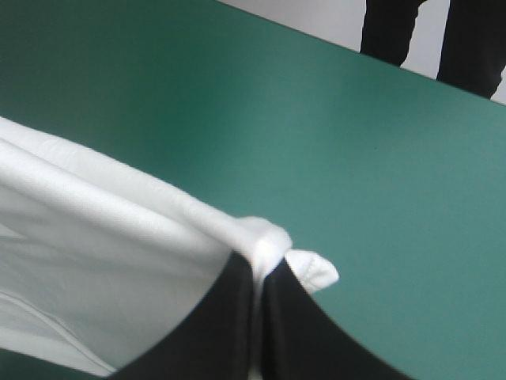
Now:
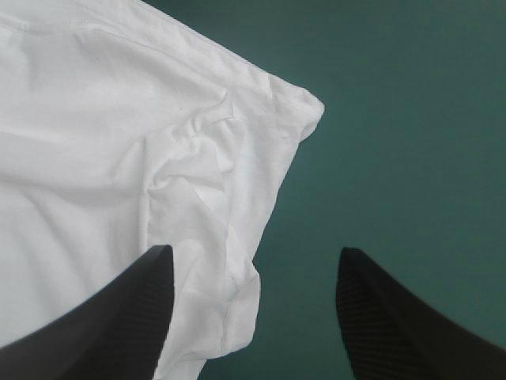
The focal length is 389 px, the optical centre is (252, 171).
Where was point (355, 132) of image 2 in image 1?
[366, 301]
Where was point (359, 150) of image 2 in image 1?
[370, 316]
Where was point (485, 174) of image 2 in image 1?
[471, 342]
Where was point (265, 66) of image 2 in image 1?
[298, 246]
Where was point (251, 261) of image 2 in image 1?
out of view
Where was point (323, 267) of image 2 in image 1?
out of view
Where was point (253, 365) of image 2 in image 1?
out of view
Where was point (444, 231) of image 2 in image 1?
out of view
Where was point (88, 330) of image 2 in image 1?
on the gripper
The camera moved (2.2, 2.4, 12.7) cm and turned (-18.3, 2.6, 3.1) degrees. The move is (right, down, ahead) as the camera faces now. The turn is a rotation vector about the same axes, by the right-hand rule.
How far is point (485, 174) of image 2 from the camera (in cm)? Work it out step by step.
Match in image 1: (471, 342)
Lens distortion: small
Without the rotation = (471, 342) rotated by (18.3, -2.6, -3.1) degrees = (438, 196)
Parallax in x = 438 − 485 = -47 px
Pixels from centre = 438 − 252 = 186 px
Depth = (focal length × move right − pixels from centre × move ahead) ÷ parallax = (389 × 2.2 − 186 × 12.7) ÷ (-47) = (855.8 − 2362.2) ÷ (-47) = -1506.4 ÷ (-47) = 32.1 cm
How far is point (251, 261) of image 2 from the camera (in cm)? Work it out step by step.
Match in image 1: out of view, so can't triangulate
Depth by eye ≈ 29.5 cm
